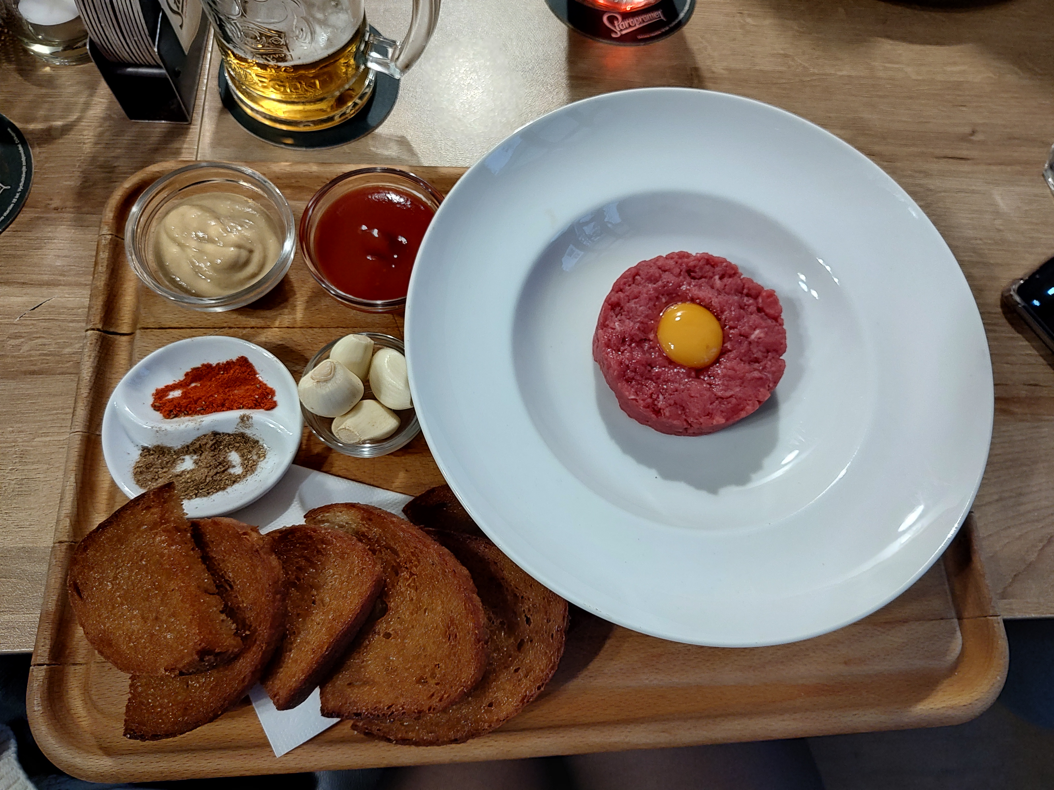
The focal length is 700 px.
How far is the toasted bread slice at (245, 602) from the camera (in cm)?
29.9
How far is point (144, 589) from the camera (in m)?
0.286
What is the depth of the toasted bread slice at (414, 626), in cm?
30.9
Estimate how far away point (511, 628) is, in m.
0.301
